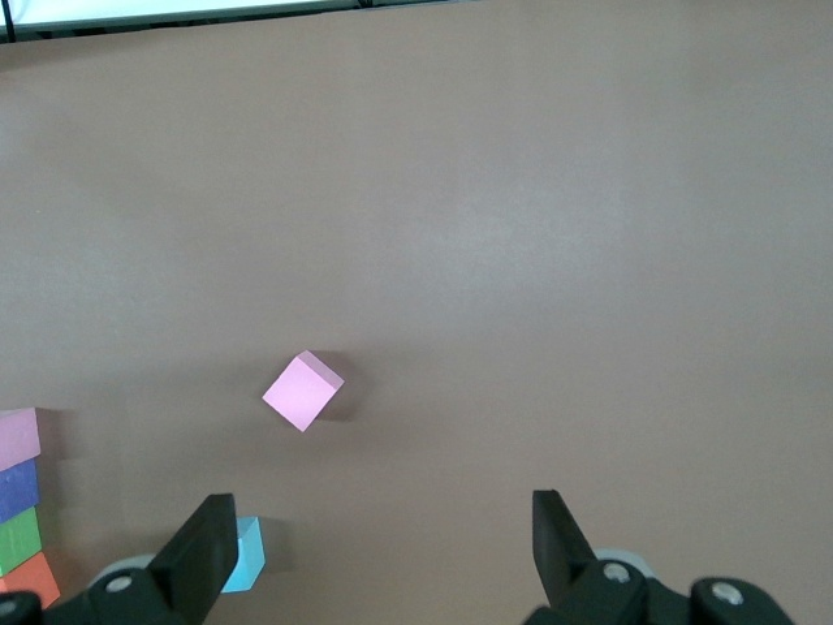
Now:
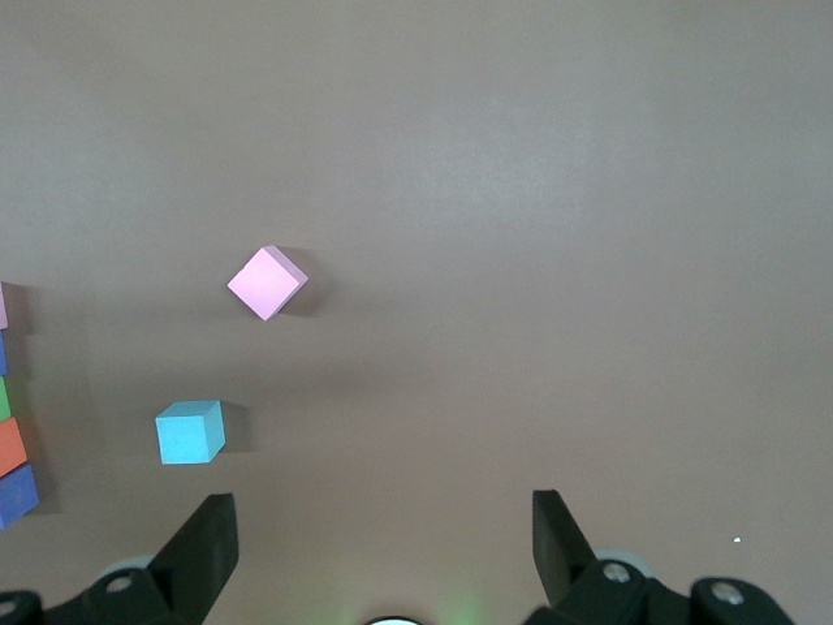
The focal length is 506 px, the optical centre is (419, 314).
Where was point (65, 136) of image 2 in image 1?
[99, 259]
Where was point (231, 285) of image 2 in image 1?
[265, 397]
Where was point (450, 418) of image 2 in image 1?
[505, 520]
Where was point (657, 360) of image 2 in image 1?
[724, 439]
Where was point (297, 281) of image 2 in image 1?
[333, 387]
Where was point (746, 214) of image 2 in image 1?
[798, 277]
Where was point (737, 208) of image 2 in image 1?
[788, 272]
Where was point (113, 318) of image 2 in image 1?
[146, 437]
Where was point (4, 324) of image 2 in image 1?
[37, 451]
